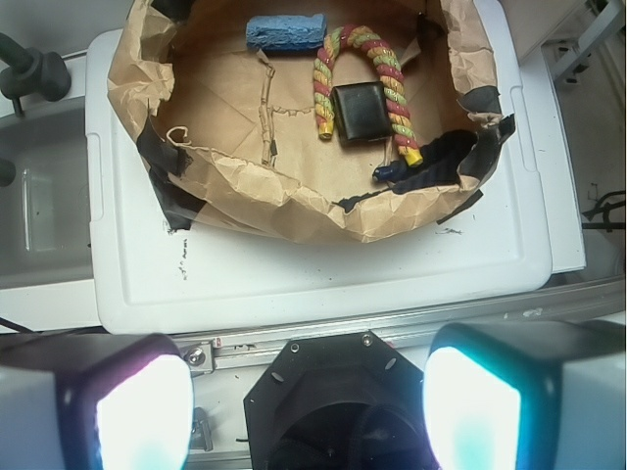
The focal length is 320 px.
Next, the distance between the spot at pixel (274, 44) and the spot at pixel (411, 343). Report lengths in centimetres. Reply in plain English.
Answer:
Roughly 29.9 cm.
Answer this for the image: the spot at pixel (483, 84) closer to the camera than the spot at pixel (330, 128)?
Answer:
yes
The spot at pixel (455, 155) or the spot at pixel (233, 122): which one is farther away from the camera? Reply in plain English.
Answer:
The spot at pixel (233, 122) is the farther one.
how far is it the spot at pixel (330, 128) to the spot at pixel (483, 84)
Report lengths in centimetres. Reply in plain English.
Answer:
Looks like 12.9 cm.
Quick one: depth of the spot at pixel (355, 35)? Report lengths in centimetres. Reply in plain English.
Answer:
Looks like 28.4 cm.
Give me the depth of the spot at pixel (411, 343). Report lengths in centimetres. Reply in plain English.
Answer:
The depth is 29.0 cm.
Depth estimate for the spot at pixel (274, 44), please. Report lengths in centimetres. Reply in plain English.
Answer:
It's about 28.8 cm away.
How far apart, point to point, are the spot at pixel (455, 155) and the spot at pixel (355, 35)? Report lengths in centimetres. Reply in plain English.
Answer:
Estimated: 14.1 cm.
